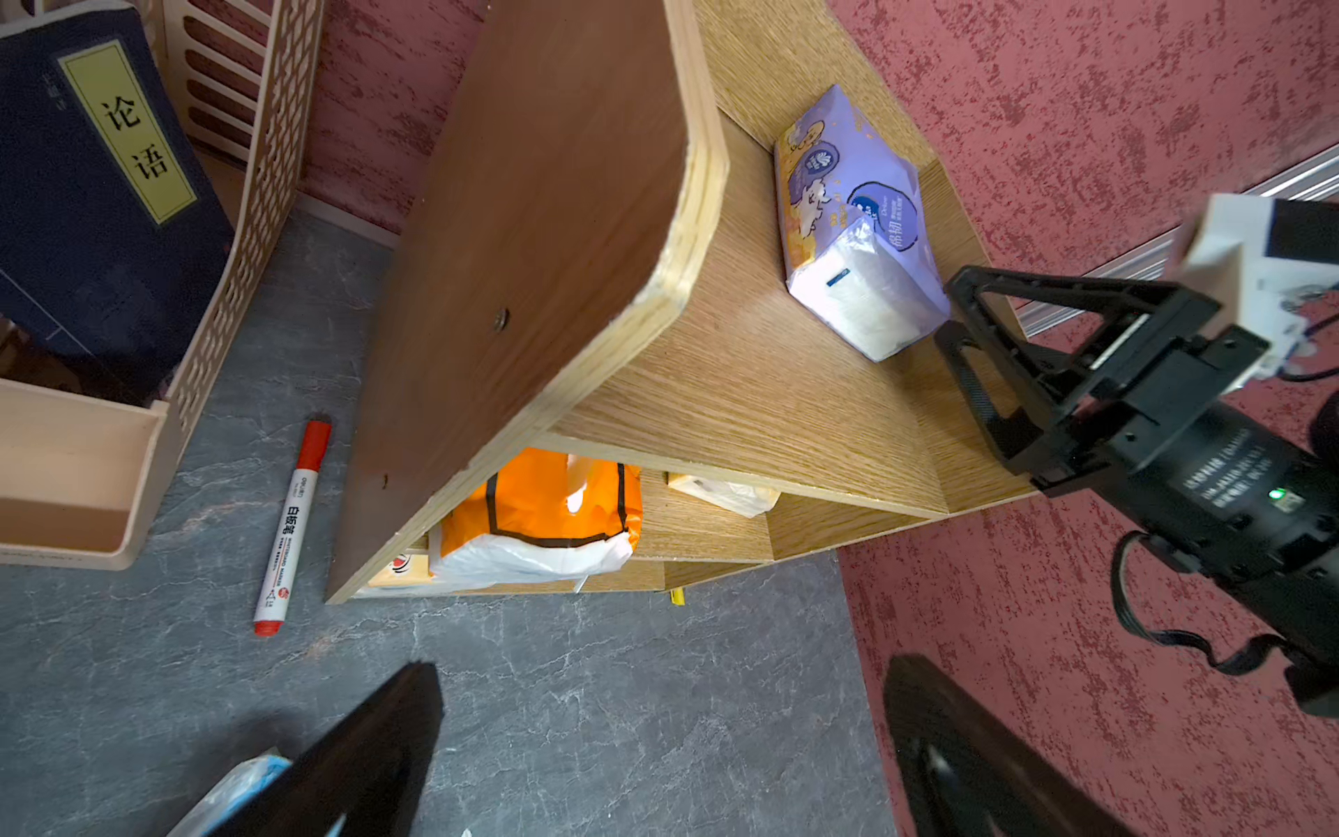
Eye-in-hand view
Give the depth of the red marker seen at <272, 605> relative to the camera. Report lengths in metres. Maybe 0.312 metres.
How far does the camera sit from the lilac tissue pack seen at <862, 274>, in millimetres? The lilac tissue pack seen at <862, 274> sits about 265 millimetres away.
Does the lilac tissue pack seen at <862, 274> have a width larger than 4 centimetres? Yes.
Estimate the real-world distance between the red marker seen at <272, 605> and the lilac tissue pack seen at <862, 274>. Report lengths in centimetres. approx 42.3 centimetres
